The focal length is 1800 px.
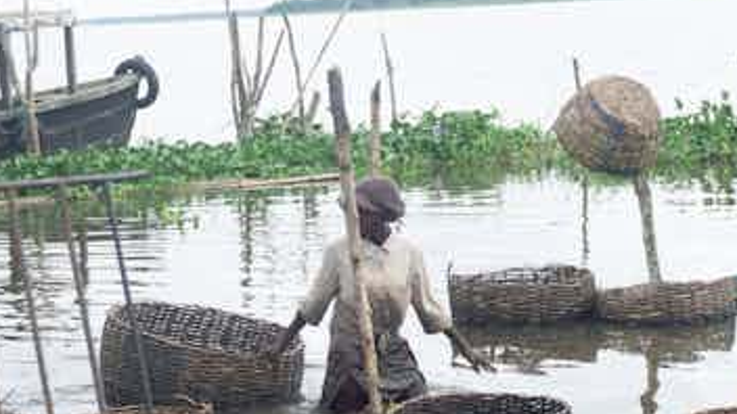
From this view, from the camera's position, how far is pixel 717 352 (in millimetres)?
10533

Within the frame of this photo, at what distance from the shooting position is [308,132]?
24.4 metres

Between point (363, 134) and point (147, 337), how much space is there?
49.9 ft

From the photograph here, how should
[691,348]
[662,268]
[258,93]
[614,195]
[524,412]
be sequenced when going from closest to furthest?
1. [524,412]
2. [691,348]
3. [662,268]
4. [614,195]
5. [258,93]

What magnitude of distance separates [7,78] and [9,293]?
10354 millimetres

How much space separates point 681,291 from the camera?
11217 millimetres

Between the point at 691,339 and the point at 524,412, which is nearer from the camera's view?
the point at 524,412

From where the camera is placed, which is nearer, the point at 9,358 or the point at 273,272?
the point at 9,358

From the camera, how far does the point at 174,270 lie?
14.8 metres

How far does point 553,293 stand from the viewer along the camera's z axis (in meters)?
11.5

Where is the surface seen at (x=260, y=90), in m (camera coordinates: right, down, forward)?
(-1.53, -1.64, 25.43)

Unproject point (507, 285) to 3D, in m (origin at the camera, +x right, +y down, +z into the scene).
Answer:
(0.89, 0.50, 11.53)

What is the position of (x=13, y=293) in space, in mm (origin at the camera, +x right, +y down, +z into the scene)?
(-2749, 672, 13845)

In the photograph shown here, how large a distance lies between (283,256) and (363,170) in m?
6.35

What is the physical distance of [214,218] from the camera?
61.0 feet

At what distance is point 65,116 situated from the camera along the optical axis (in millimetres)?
25367

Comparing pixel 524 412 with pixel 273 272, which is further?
pixel 273 272

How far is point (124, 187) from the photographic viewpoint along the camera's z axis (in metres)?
21.3

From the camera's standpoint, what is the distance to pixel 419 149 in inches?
904

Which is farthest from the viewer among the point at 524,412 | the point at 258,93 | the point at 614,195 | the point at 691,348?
the point at 258,93

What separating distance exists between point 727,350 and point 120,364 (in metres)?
3.61

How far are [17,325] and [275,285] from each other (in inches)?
87.7

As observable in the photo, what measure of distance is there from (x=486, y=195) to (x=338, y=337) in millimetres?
11443
